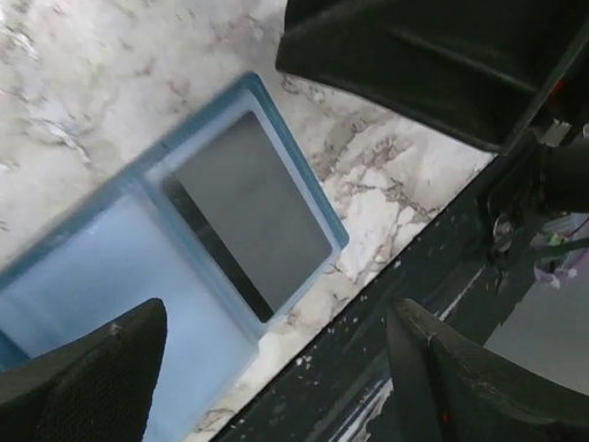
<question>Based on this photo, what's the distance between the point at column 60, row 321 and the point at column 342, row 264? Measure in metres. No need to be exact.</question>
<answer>0.15 metres</answer>
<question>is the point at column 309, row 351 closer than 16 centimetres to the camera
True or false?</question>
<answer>false</answer>
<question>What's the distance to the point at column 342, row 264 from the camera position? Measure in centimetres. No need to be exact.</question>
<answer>28 centimetres</answer>
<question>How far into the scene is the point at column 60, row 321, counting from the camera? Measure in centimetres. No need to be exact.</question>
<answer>18 centimetres</answer>
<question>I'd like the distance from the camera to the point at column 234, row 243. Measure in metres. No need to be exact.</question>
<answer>0.22 metres</answer>
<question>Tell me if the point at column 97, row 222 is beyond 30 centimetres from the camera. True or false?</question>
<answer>false</answer>
